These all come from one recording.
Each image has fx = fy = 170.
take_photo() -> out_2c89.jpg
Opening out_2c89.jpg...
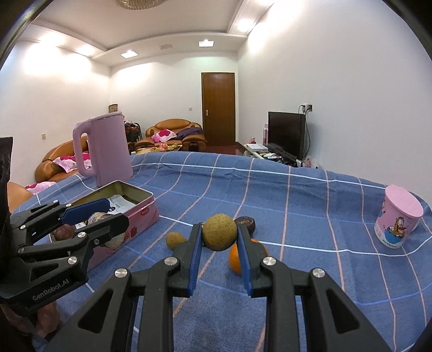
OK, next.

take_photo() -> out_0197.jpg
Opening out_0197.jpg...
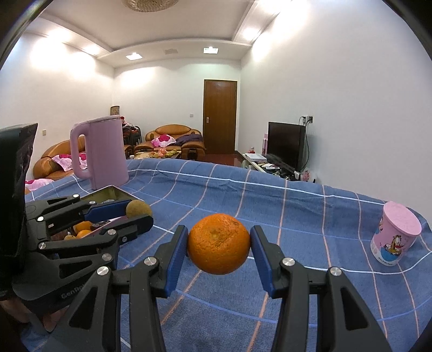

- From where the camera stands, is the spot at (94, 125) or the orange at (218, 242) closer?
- The orange at (218, 242).
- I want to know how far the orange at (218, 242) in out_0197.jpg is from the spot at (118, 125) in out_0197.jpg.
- About 47.4 centimetres apart.
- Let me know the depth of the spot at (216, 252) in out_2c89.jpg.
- It's 21.5 centimetres away.
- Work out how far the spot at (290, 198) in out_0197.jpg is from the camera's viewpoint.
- Roughly 31.6 centimetres.
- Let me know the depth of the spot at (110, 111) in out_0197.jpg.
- Roughly 353.1 centimetres from the viewpoint.
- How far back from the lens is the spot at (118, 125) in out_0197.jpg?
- I'd estimate 40.5 centimetres.
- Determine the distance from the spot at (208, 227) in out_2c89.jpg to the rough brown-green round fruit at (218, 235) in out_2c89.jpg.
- Around 0.9 centimetres.
